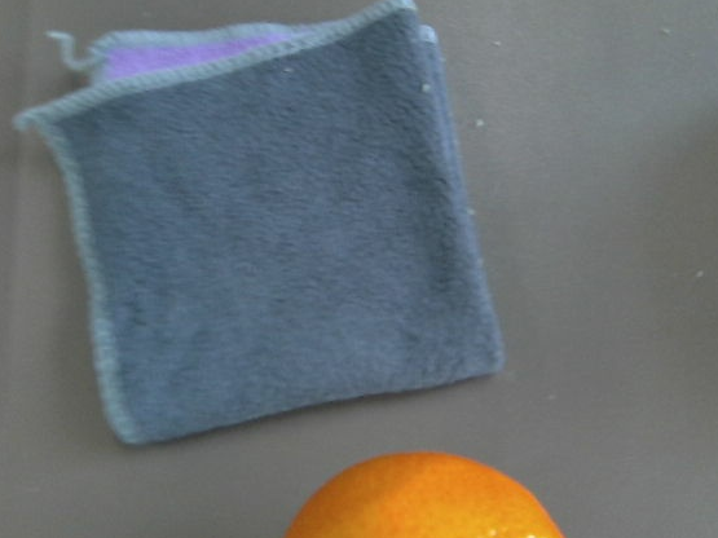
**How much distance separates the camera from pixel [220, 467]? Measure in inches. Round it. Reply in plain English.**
Roughly 8 inches.

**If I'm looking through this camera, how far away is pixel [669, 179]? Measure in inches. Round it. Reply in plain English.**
8 inches.

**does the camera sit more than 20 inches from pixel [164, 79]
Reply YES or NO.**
NO

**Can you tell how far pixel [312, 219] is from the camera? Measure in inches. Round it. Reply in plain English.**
Roughly 8 inches.

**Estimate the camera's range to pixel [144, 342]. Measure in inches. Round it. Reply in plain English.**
It's 8 inches away.

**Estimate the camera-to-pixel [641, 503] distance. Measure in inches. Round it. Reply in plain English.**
About 8 inches from the camera.

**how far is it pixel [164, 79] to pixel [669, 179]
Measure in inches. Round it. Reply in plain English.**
Roughly 7 inches in a straight line.

